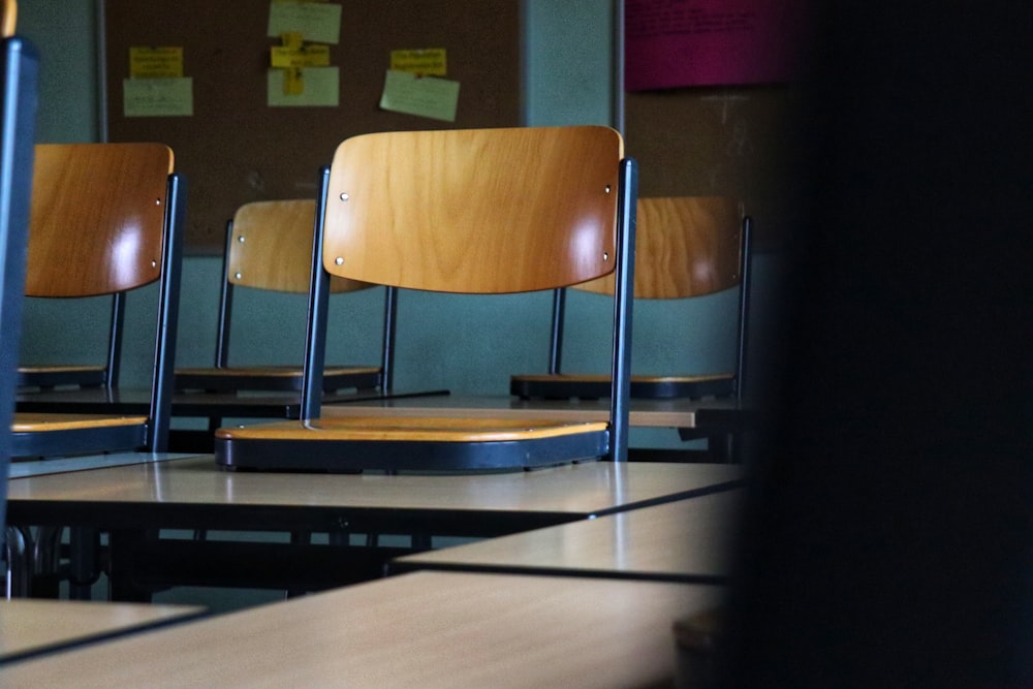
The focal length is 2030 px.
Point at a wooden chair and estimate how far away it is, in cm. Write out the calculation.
Pixel: (463, 250)
Edge pixels: (317, 467), (584, 126)
Apparent span = √((584 - 317)² + (467 - 126)²) = 433 px
Actual span ≈ 59.5 cm
Distance = focal length × actual span / apparent span = 2030 × 59.5 / 433 = 278.9 cm
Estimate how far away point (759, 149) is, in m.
1.008
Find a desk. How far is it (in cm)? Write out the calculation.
Pixel: (327, 512)
Edge pixels: (12, 523), (741, 481)
Apparent span = √((741 - 12)² + (523 - 481)²) = 730 px
Actual span ≈ 69.3 cm
Distance = focal length × actual span / apparent span = 2030 × 69.3 / 730 = 192.7 cm
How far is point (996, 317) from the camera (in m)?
1.004
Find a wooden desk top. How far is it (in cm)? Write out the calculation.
Pixel: (188, 403)
Edge pixels: (18, 403), (445, 394)
Apparent span = √((445 - 18)² + (403 - 394)²) = 427 px
Actual span ≈ 72.3 cm
Distance = focal length × actual span / apparent span = 2030 × 72.3 / 427 = 343.7 cm
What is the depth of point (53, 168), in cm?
318.9
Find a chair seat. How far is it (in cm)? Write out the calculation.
Pixel: (410, 444)
Edge pixels: (215, 447), (605, 441)
Apparent span = √((605 - 215)² + (447 - 441)²) = 390 px
Actual span ≈ 43.4 cm
Distance = focal length × actual span / apparent span = 2030 × 43.4 / 390 = 225.9 cm
